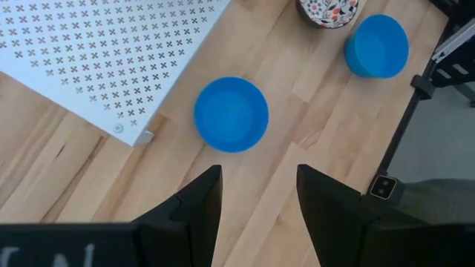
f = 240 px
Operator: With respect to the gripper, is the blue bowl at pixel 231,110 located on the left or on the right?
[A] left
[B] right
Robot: A
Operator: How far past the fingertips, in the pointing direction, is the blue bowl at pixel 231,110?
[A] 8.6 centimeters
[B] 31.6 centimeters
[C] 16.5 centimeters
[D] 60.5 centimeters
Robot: B
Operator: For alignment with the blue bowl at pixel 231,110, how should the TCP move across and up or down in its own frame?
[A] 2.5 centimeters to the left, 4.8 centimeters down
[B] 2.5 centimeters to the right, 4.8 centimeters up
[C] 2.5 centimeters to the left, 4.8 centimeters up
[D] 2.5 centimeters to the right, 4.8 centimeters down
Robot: A
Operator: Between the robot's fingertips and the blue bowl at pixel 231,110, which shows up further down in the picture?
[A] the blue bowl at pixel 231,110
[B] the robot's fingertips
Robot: B
